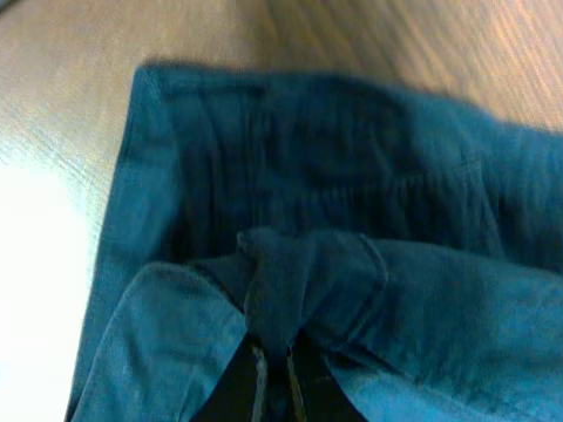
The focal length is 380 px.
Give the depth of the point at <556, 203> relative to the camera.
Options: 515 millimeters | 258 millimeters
258 millimeters
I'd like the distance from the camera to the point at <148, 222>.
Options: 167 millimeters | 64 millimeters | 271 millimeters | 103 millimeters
167 millimeters
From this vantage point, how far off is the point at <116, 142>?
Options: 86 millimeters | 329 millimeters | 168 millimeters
168 millimeters
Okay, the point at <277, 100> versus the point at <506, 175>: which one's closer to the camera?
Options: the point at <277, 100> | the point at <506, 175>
the point at <277, 100>
